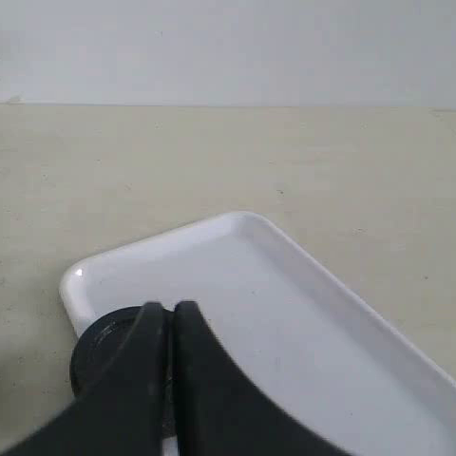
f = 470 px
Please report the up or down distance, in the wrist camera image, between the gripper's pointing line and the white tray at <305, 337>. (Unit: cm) Shift 13.5 cm down to line up.
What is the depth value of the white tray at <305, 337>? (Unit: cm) It's 34.1 cm away.
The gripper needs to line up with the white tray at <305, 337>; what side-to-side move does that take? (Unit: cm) 9.6 cm right or so.
